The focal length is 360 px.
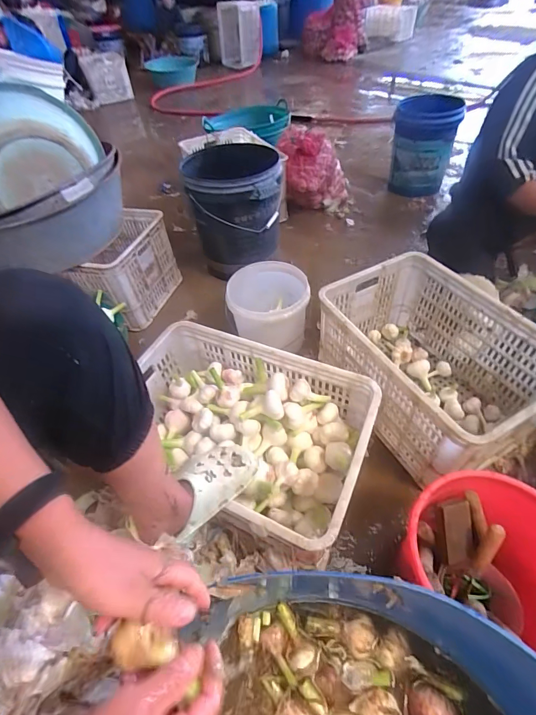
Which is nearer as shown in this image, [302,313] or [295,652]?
[295,652]

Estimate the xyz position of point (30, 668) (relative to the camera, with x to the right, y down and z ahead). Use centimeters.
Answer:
(-23.1, 30.2, 34.6)

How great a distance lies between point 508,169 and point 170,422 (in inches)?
45.50

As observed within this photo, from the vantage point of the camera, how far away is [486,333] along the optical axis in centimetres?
94.0

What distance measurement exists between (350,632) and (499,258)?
4.679 ft

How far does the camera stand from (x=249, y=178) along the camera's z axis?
3.850ft

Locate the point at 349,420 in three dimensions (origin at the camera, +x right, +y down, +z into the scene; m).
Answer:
(0.203, 0.156, 0.886)

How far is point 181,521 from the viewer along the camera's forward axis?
544 millimetres

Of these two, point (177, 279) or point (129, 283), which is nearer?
point (129, 283)

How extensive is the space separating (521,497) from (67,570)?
697 millimetres

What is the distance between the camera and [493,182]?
3.402ft

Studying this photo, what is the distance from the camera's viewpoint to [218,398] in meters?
0.87

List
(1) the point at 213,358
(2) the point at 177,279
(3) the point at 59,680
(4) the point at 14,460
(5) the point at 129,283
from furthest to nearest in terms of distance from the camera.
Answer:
(2) the point at 177,279 → (5) the point at 129,283 → (1) the point at 213,358 → (3) the point at 59,680 → (4) the point at 14,460

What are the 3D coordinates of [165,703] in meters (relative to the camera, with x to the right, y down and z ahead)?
(-0.075, 0.254, 0.262)

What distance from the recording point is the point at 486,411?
3.167 feet

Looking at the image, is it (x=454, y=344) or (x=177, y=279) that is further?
(x=177, y=279)

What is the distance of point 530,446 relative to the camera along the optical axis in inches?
36.08

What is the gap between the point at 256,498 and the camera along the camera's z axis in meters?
0.75

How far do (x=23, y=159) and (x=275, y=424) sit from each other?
37.77 inches

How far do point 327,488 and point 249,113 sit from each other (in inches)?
91.31

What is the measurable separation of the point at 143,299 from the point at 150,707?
1204 mm

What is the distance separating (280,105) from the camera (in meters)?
2.18

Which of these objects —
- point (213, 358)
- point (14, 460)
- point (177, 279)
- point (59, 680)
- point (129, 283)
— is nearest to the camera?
point (14, 460)
